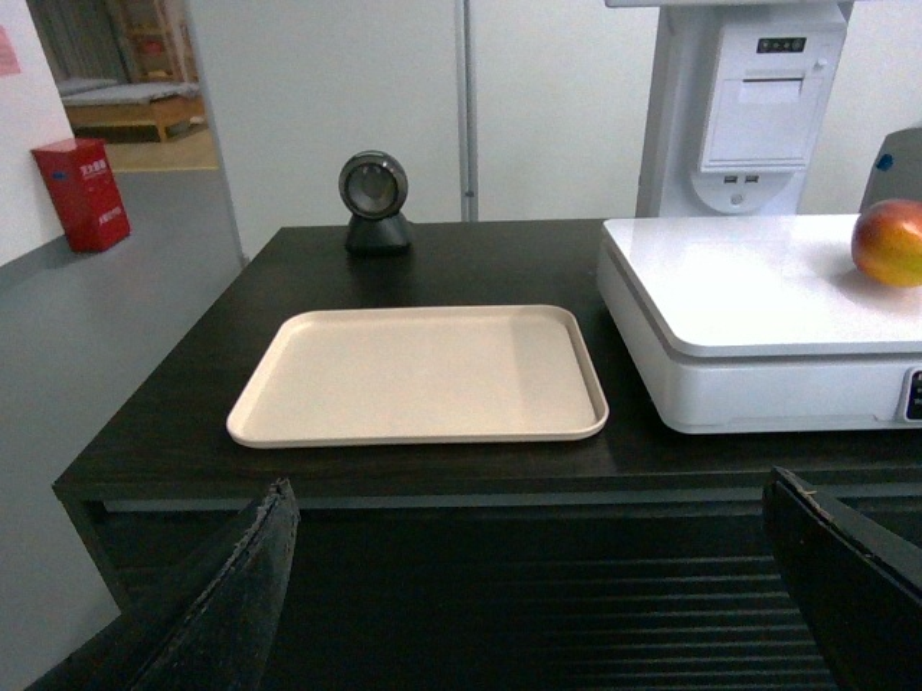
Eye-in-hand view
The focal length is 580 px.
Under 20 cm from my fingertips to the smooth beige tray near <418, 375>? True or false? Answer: False.
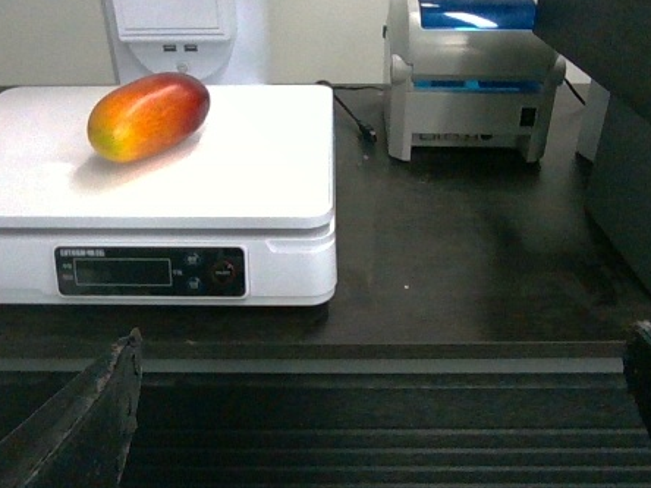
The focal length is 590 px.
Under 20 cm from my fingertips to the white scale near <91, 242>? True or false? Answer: False.
